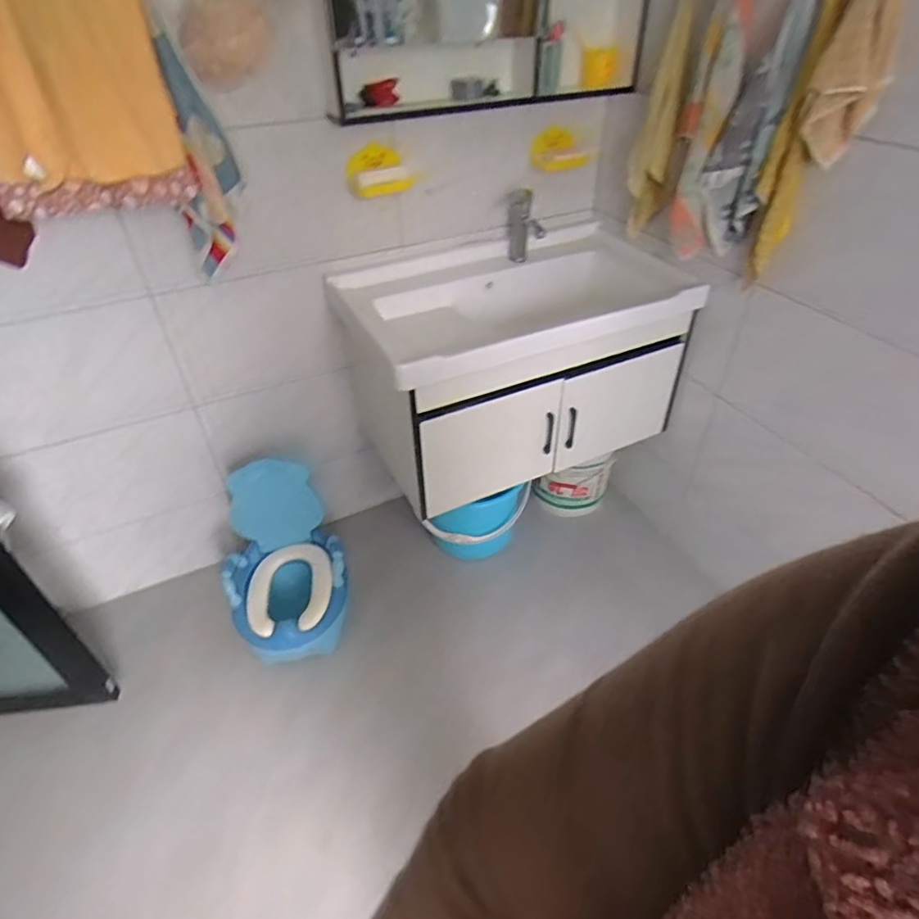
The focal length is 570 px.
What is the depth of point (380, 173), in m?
1.296
